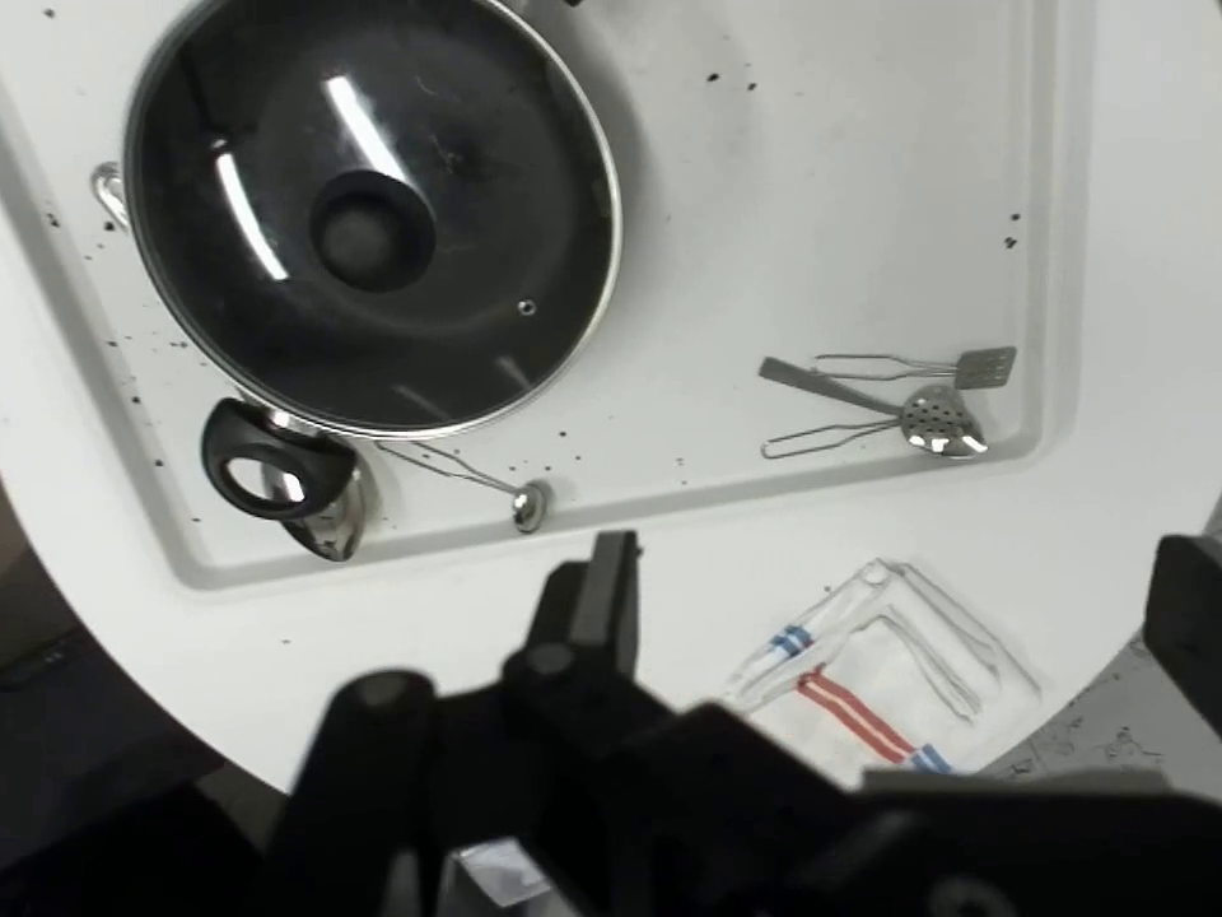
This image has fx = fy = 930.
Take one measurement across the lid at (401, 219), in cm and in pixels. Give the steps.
True size ≈ 24.7 cm
Edges: (127, 219), (612, 219)
Apparent size = 612 - 127 = 485 px
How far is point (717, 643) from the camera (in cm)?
69.3
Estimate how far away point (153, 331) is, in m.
0.594
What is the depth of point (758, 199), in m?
0.596
